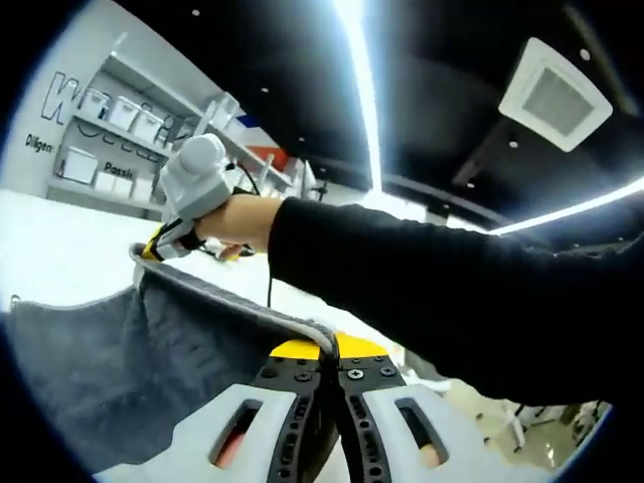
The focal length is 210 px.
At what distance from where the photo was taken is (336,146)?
385.5 centimetres

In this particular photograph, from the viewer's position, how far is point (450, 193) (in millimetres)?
4127

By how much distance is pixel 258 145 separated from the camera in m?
3.856

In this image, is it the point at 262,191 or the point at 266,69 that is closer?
the point at 266,69

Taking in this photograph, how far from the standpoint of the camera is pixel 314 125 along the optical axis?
327.4 cm

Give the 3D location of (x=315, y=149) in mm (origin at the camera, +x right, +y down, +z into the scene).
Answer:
(-210, -1949, 4254)

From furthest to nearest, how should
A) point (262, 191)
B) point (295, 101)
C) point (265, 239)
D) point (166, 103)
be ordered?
point (262, 191)
point (295, 101)
point (166, 103)
point (265, 239)

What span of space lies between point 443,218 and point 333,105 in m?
4.085

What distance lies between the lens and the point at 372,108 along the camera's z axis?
2131 millimetres

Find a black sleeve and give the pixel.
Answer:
(423,292)

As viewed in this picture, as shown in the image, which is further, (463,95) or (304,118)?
(304,118)

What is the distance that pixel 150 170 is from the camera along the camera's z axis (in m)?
1.894

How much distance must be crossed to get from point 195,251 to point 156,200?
2218mm

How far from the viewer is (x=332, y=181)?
593.8 centimetres

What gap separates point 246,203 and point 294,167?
4872mm

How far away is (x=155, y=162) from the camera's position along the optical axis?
1919 millimetres

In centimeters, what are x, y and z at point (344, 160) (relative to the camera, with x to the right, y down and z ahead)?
(41.7, -174.1, 438.1)

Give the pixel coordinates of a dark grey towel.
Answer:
(111, 361)

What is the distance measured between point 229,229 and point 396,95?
9.145 ft
